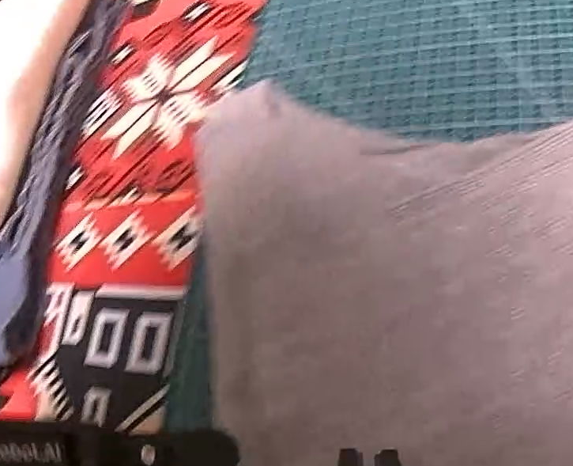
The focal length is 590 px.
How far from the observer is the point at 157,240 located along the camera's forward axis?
327 millimetres

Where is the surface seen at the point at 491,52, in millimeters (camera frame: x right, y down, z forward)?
(96, -91, 267)

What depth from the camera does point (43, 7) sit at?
1.336 ft

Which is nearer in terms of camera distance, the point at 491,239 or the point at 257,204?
the point at 491,239

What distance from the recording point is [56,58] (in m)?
0.388

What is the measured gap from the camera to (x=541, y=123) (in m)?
0.235

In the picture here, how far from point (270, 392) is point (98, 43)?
0.308 m

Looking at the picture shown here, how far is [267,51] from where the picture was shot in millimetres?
346

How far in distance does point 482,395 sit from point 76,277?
25.9cm

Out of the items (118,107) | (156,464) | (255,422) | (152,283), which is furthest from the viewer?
(118,107)

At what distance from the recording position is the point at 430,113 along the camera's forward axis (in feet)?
0.882

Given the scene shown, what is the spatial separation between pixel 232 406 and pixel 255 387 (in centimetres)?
1.5

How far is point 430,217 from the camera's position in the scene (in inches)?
9.02

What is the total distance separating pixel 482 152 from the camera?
230 mm

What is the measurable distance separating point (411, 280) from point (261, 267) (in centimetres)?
7.0

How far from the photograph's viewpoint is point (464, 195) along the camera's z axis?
0.739ft

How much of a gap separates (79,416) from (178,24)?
0.911ft

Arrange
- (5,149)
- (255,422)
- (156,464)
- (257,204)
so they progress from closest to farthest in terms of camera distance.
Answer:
(156,464) < (255,422) < (257,204) < (5,149)

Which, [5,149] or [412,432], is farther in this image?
[5,149]

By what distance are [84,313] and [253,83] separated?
16.6 cm

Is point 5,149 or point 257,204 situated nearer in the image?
point 257,204

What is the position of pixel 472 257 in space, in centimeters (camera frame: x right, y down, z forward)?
(6.9, 0.8, 21.4)

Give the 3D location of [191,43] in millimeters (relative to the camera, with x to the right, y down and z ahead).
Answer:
(-68, -133, 395)
